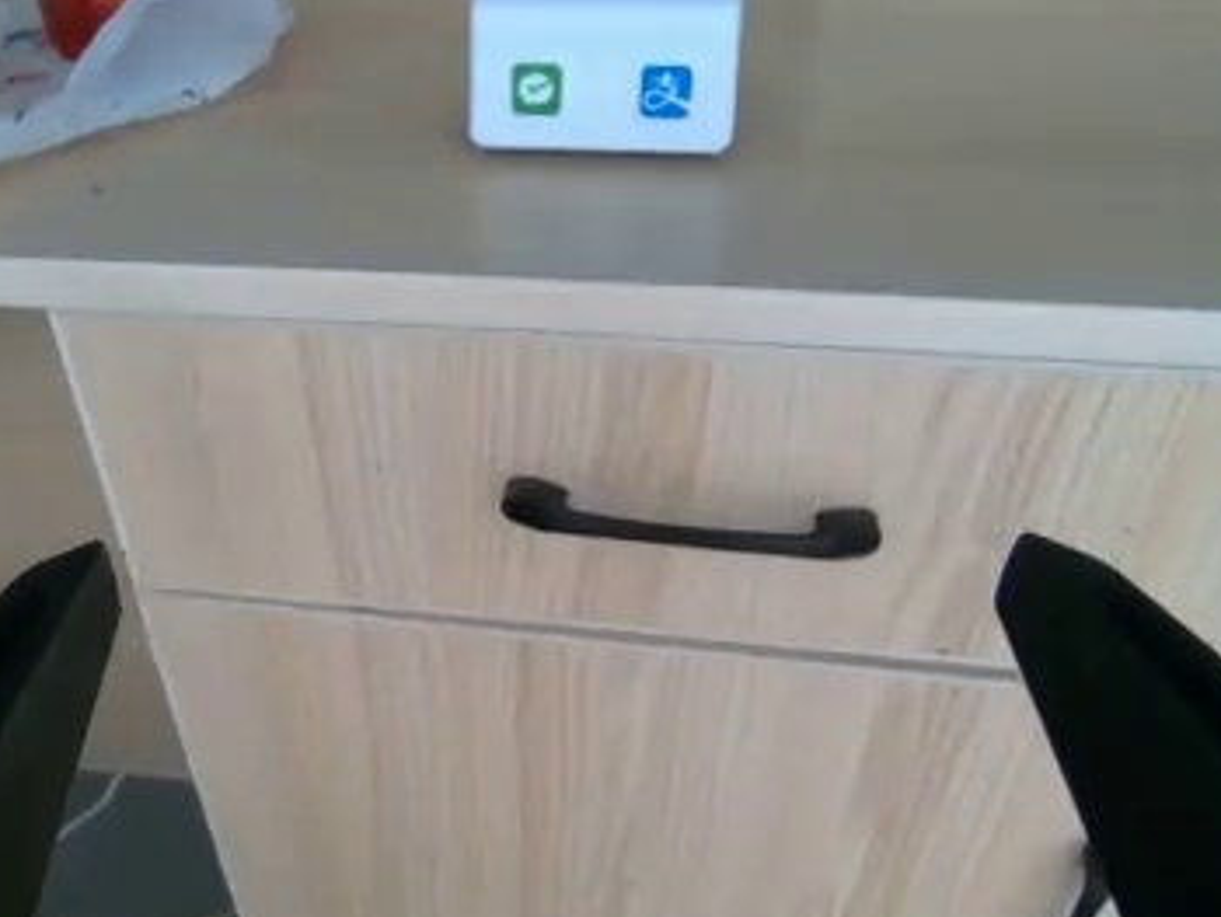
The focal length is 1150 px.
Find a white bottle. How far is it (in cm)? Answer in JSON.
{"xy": [601, 64], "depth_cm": 39.8}
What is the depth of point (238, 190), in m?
0.410
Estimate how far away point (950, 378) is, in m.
0.362
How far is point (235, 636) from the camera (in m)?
0.499
